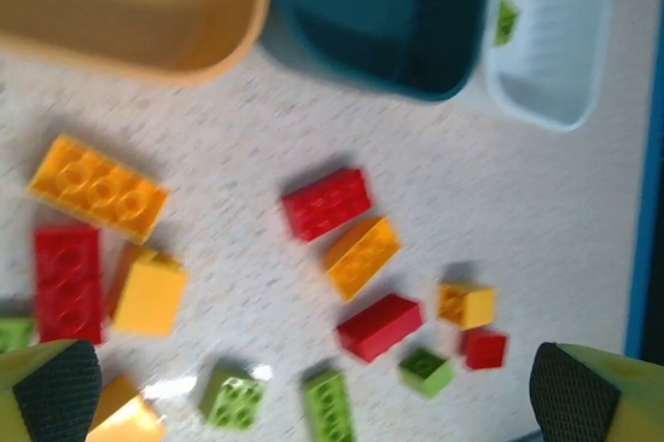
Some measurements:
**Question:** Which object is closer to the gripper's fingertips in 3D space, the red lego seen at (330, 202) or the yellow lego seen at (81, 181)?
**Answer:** the yellow lego

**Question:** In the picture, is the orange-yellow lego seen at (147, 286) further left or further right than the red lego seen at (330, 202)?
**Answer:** left

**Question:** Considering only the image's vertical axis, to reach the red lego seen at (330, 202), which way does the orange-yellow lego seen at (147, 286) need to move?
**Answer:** up

